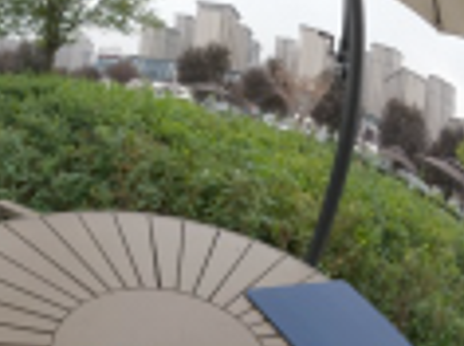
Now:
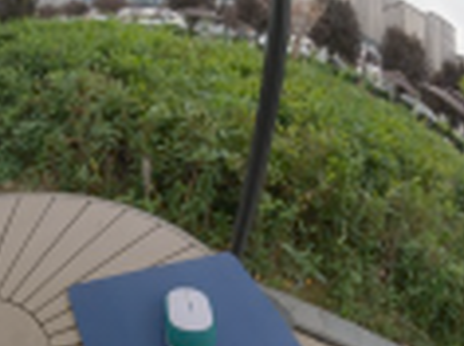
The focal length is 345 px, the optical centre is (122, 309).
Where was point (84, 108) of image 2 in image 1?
[131, 165]
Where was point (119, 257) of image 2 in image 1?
[270, 275]
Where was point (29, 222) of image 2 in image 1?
[173, 237]
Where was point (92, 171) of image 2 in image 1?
hidden
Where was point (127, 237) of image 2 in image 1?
[267, 262]
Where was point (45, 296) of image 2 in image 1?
[226, 296]
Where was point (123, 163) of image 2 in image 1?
hidden
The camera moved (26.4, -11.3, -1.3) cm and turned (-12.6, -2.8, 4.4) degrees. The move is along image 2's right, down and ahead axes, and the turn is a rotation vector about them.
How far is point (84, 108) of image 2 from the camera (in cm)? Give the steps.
In image 1: (131, 165)
Lens distortion: too large to triangulate
Depth ≈ 166.5 cm
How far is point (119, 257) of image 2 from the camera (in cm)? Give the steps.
In image 1: (270, 275)
Lens distortion: too large to triangulate
Depth ≈ 50.6 cm
